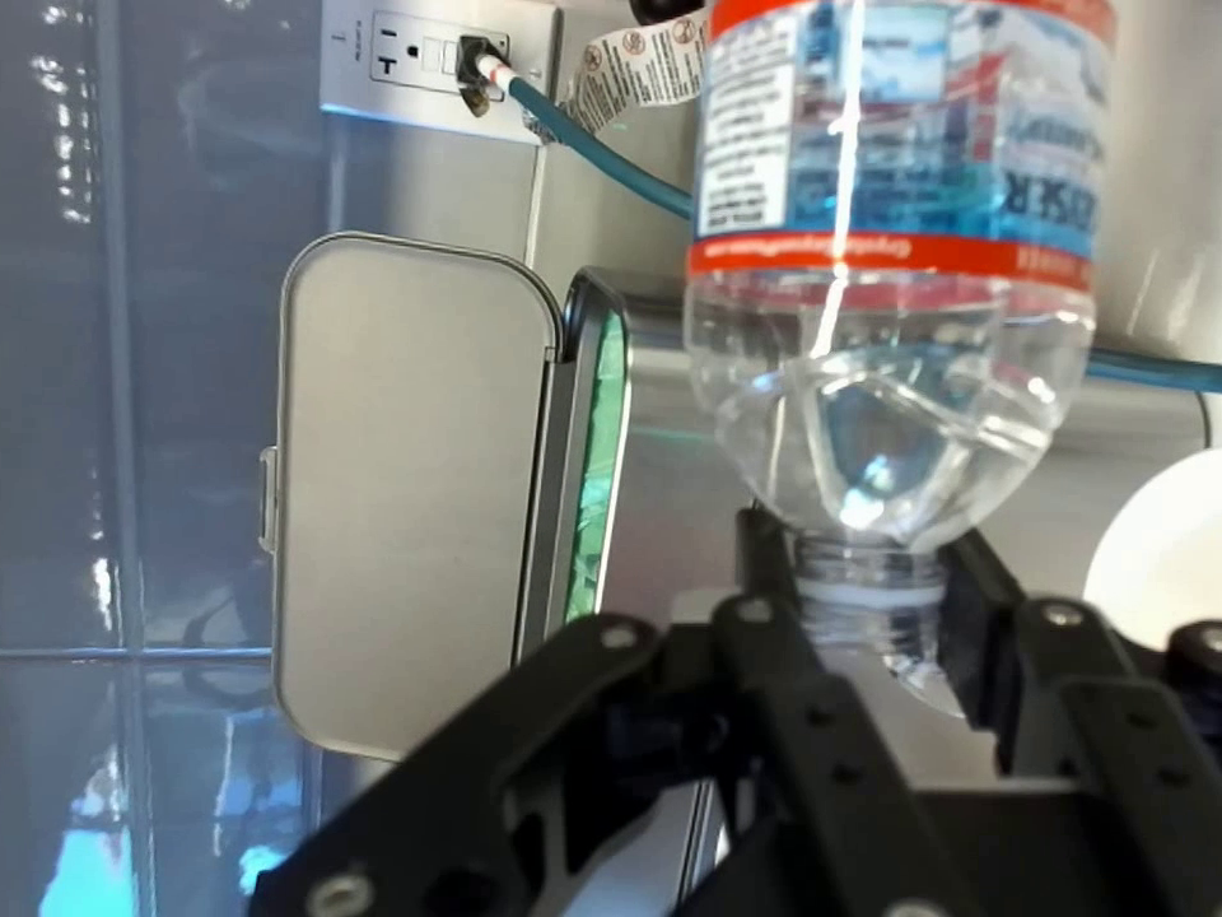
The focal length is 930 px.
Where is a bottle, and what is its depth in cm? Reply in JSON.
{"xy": [903, 161], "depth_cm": 13.2}
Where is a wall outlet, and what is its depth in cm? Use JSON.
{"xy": [410, 52], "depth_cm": 45.7}
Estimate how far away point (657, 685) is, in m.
0.118
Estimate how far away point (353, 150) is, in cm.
47.4
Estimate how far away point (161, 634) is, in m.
0.552
